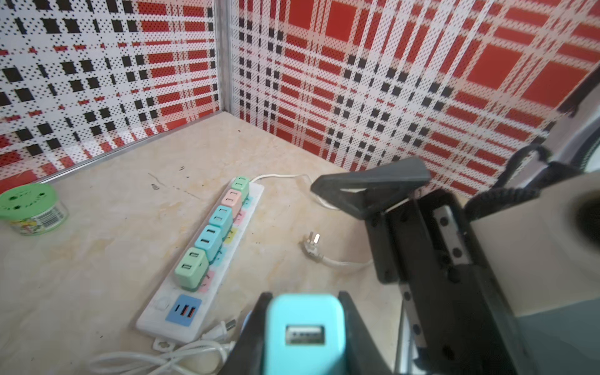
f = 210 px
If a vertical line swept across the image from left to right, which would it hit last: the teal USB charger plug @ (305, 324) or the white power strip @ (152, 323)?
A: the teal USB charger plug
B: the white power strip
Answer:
A
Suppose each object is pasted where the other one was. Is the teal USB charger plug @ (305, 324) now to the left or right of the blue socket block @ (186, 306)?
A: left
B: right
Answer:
A
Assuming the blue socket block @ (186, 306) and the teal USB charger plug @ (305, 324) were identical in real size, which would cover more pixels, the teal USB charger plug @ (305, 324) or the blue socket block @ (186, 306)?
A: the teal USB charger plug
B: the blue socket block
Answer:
A
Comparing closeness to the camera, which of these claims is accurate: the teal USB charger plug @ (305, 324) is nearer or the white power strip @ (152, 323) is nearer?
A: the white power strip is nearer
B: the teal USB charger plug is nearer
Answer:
B
